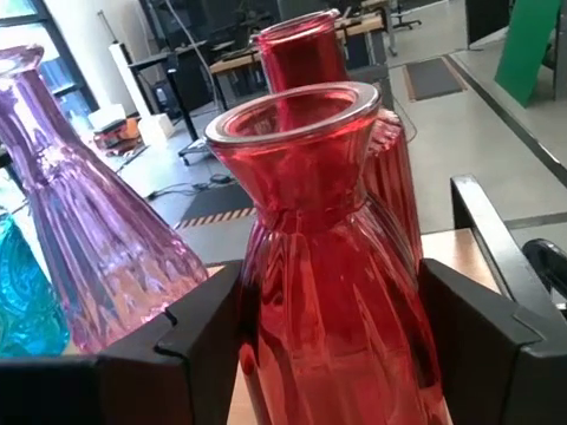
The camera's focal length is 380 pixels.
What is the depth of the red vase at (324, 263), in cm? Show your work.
Real size: about 3.7 cm
Edge pixels: (243, 278), (404, 249)
Size in the image = sqrt((404 - 243)^2 + (278 - 249)^2) = 164 px
Depth = focal length * real size / size in the image = 380 * 3.7 / 164 = 8.6 cm
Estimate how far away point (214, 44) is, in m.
2.758
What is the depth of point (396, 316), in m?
0.080
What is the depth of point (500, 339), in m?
0.066
